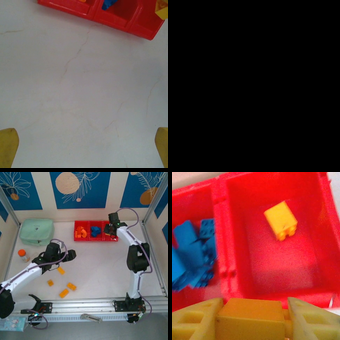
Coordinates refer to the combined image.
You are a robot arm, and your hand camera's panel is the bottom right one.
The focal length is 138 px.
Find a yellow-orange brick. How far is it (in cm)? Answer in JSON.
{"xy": [249, 311], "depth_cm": 7.3}
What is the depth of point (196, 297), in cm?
22.6
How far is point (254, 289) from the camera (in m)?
0.209
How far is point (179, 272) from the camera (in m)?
0.135
